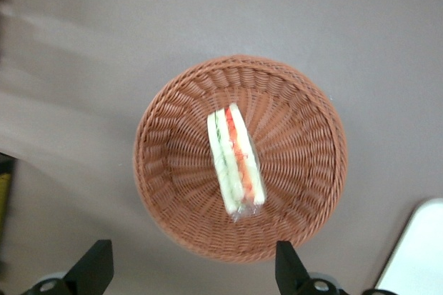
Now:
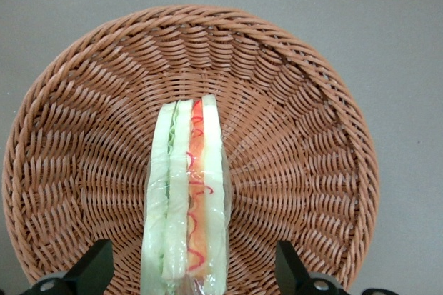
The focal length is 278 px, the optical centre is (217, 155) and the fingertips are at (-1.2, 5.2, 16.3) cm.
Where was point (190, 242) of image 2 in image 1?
[242, 182]
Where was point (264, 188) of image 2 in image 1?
[279, 149]
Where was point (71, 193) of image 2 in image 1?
[166, 180]
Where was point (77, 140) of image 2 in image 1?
[163, 148]
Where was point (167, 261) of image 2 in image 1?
[234, 192]
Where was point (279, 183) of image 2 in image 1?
[287, 144]
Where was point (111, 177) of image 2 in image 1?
[187, 165]
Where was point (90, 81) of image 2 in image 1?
[165, 114]
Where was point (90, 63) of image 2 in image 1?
[164, 105]
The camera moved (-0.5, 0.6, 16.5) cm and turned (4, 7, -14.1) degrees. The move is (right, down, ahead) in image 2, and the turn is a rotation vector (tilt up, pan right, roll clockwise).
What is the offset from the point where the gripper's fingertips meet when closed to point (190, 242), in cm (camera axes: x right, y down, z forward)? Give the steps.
Same point in image 1: (242, 182)
Lens distortion: small
With the camera's turn undone = (242, 182) rotated by (-4, -7, 14.1) degrees = (199, 203)
Shift in y = 203 − 242 = -39 px
Pixels from centre = 203 − 155 = 48 px
Depth = (focal length × move down − pixels from centre × move ahead) ÷ shift = (278 × 0.6 − 48 × 16.5) ÷ (-39) = (166.8 − 792) ÷ (-39) = -625.2 ÷ (-39) = 16.0 cm
Right of the camera = (x − centre x) × depth ÷ focal length = (190 − 217) × 16.0 ÷ 278 = -1.6 cm
Down from the camera = (y − centre y) × depth ÷ focal length = (242 − 155) × 16.0 ÷ 278 = 5.0 cm
Offset = (right, down, depth) − fingertips = (-1.6, 5.0, 16.0) − (-1.2, 5.2, 16.3) = (-0.4, -0.2, -0.3) cm
Would closing now pinch that exact spot? yes
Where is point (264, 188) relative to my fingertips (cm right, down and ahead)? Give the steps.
Same point in image 1: (279, 149)
Lens distortion: small
With the camera's turn undone = (279, 149) rotated by (-4, -7, 14.1) degrees = (242, 179)
Shift in x = 242 − 264 = -22 px
Pixels from centre = 242 − 217 = 25 px
Depth = (focal length × move right − pixels from centre × move ahead) ÷ shift = (278 × (-0.5) − 25 × 16.5) ÷ (-22) = (-139 − 412.5) ÷ (-22) = -551.5 ÷ (-22) = 25.1 cm
Right of the camera = (x − centre x) × depth ÷ focal length = (264 − 217) × 25.1 ÷ 278 = 4.2 cm
Down from the camera = (y − centre y) × depth ÷ focal length = (188 − 155) × 25.1 ÷ 278 = 3.0 cm
Offset = (right, down, depth) − fingertips = (4.2, 3.0, 25.1) − (-1.2, 5.2, 16.3) = (5.4, -2.2, 8.8) cm
Would closing now pinch that exact spot? no
